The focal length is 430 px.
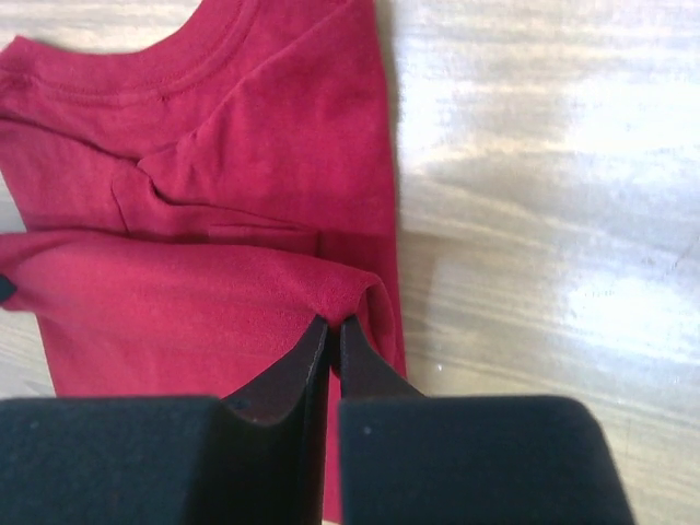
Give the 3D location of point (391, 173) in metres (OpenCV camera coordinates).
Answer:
(0.016, -0.038, 0.179)

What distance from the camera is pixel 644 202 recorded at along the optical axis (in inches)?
6.05

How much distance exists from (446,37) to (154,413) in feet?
0.541

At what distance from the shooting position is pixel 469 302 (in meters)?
0.189

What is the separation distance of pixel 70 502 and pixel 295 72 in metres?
0.173

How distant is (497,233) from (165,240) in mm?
165

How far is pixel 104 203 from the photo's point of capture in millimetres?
238

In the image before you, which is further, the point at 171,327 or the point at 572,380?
the point at 171,327

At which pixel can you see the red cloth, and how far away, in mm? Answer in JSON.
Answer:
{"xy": [219, 219], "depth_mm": 211}

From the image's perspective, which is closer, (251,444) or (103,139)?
(251,444)

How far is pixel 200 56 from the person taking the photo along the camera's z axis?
19.1 centimetres

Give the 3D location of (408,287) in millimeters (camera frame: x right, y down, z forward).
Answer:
(26, 10, 197)

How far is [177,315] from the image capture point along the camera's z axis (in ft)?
0.707

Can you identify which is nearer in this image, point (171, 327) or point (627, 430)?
point (627, 430)

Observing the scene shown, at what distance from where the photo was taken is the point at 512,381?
19.5 centimetres

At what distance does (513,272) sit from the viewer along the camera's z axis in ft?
0.584

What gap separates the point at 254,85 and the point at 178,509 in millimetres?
180

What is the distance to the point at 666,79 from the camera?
0.140 metres
